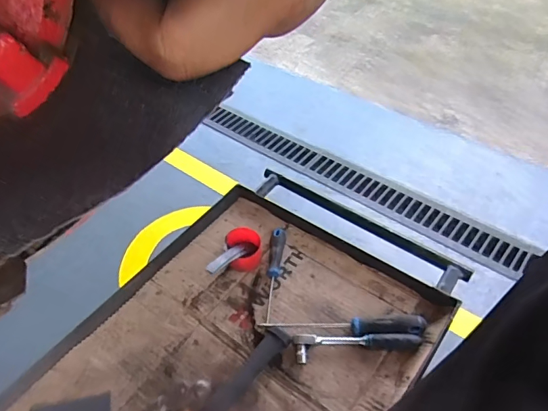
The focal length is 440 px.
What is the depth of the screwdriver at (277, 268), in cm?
75.7
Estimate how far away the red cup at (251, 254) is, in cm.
77.6
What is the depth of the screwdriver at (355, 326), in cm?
68.1
